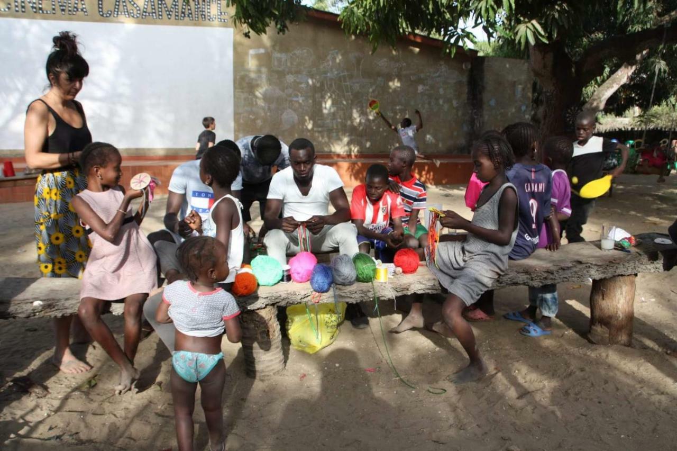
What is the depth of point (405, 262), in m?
3.613
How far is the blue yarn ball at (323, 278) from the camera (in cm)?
332.6
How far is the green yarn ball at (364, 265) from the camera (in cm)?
347.1
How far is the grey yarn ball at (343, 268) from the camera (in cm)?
339.8
